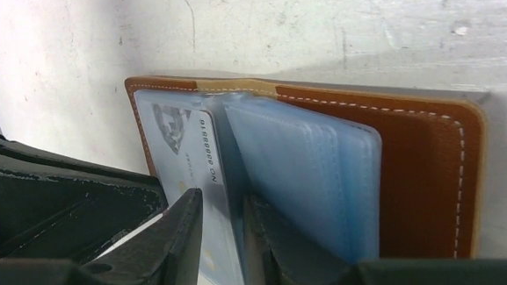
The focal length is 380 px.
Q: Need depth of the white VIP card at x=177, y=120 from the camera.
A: About 15cm.
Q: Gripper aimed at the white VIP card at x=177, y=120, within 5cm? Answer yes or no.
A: Yes.
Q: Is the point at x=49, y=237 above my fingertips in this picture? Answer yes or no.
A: No.
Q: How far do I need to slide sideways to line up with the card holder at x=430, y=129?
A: 5cm right.
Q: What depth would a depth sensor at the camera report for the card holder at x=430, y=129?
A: About 9cm.
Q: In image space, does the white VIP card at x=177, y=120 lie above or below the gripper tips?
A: Above.
